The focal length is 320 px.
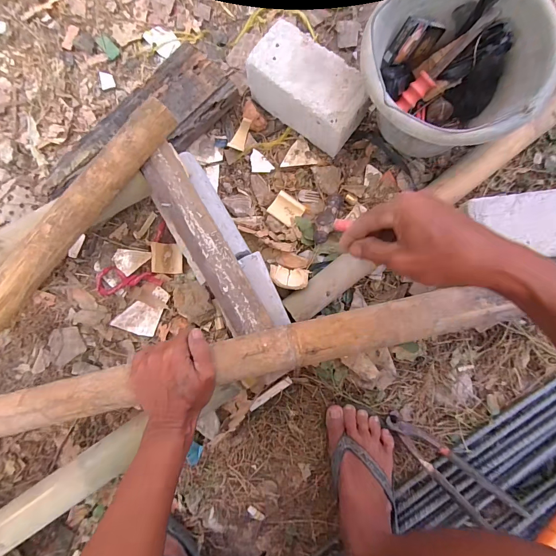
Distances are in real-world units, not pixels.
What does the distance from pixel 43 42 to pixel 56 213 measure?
47.4 centimetres

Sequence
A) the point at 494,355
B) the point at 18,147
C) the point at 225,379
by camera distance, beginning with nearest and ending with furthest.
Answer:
the point at 225,379 → the point at 494,355 → the point at 18,147

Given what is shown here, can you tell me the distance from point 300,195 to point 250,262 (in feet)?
0.59

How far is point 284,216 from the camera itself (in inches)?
23.81

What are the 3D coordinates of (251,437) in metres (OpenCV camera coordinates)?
(-0.047, 0.279, 0.564)

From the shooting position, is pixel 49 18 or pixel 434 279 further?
pixel 49 18

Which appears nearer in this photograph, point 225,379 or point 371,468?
point 225,379

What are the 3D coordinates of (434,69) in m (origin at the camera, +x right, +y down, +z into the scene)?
(0.257, -0.343, 0.531)

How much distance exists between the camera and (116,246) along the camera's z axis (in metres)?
0.62

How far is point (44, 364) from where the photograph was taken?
1.956ft

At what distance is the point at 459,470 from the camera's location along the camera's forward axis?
0.52 meters

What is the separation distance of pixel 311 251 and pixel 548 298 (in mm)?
388

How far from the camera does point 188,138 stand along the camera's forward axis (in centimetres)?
58.2

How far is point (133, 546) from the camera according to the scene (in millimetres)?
293

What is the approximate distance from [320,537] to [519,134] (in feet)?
2.43

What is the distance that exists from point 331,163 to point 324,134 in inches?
2.78

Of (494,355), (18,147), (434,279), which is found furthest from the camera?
(18,147)

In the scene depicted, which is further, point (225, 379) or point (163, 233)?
point (163, 233)

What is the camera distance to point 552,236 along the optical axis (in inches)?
18.56

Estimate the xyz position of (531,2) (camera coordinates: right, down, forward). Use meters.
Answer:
(0.350, -0.381, 0.447)

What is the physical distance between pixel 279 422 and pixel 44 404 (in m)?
0.36

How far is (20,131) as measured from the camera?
0.64 meters

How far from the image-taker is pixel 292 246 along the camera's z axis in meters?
0.58
